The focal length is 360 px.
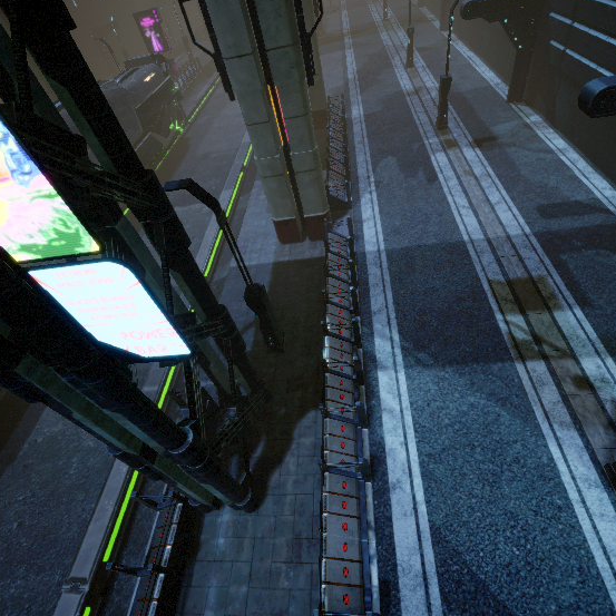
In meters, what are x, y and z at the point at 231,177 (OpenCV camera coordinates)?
(-4.38, -7.49, 20.16)

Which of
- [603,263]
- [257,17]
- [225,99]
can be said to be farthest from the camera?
[225,99]

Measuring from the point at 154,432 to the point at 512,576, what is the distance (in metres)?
6.83

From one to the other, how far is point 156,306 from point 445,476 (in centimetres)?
739

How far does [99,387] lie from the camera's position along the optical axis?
4.00m

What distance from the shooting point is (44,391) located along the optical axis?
4.21 m

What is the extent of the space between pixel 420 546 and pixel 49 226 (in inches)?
319

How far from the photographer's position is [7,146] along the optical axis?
2.10 metres

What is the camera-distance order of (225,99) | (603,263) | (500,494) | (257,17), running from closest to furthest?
(500,494) < (257,17) < (603,263) < (225,99)

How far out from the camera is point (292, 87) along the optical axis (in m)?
10.1

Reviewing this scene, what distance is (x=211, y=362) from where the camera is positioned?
8424 mm

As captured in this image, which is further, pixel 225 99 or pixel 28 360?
pixel 225 99

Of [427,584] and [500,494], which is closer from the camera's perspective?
[427,584]

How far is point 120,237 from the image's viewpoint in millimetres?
5746

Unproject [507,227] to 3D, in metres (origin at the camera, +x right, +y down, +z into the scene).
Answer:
(7.20, -2.92, 12.68)

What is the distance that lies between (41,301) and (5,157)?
158 cm

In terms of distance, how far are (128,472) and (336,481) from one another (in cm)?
581

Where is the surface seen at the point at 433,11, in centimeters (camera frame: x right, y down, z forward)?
(1310, -3086, 3577)

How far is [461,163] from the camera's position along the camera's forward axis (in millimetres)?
15976

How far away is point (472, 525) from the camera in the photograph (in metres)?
7.23

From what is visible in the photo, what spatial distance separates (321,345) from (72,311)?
8.04 m

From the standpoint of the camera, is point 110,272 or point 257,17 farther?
point 257,17

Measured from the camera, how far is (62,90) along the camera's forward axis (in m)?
4.12
